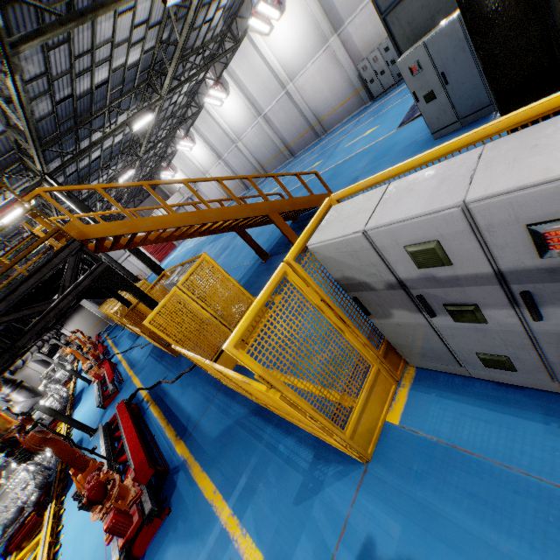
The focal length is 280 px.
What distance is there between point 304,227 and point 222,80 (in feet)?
61.3

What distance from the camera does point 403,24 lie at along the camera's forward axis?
21.9ft

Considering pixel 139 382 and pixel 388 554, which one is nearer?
pixel 388 554

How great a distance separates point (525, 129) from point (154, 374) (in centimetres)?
1111

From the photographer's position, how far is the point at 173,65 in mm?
13539

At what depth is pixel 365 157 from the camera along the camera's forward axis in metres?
10.8

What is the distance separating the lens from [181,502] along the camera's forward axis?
4.70m

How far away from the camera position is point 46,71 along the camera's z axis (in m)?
9.32

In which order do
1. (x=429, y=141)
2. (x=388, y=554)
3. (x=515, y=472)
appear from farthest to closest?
(x=429, y=141)
(x=388, y=554)
(x=515, y=472)

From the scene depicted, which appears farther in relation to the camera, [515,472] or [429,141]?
[429,141]

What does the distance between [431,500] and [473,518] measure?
0.33 meters

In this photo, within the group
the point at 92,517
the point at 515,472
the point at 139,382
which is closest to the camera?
the point at 515,472

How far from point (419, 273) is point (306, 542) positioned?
10.2 feet

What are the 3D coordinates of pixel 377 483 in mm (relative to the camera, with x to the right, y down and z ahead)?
(1025, 2137, 2941)

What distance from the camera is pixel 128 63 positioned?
1270 cm

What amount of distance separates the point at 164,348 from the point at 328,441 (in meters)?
8.42

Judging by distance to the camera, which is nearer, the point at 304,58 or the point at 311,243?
the point at 311,243

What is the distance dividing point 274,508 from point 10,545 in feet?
28.7

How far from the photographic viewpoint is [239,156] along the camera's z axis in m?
27.2

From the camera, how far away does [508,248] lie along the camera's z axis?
1.64 metres

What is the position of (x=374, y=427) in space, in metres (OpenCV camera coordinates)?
(1.09, 1.71, 3.25)

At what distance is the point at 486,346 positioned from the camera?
8.05 feet

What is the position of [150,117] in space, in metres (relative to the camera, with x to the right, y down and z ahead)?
(-7.09, -8.92, 15.39)
